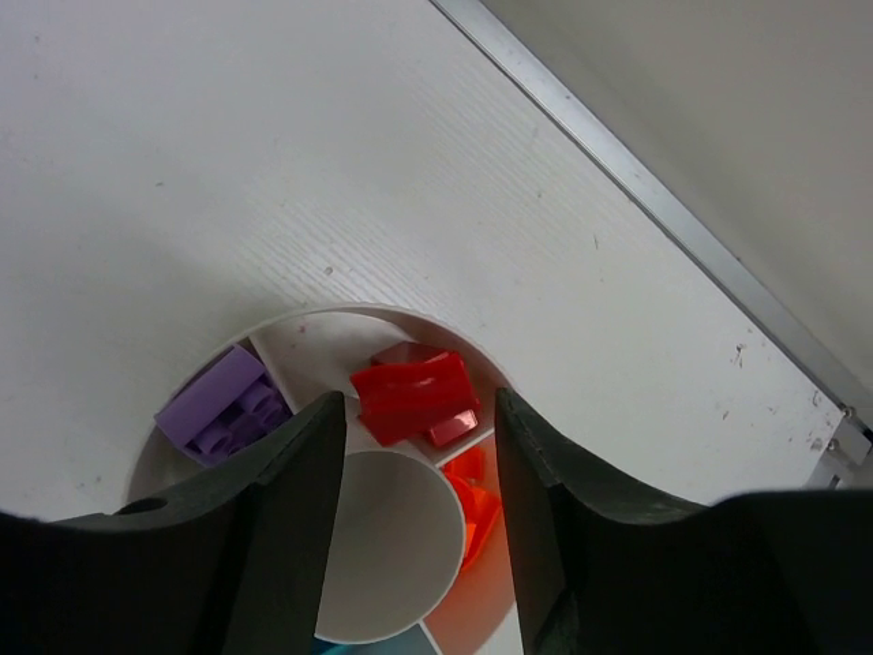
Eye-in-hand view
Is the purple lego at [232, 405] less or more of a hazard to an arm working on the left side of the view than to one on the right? more
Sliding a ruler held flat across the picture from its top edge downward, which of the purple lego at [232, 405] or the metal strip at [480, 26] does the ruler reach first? the metal strip
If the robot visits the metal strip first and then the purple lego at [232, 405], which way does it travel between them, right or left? left
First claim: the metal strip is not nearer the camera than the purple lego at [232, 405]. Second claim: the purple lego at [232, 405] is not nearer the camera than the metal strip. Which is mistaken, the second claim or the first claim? the second claim
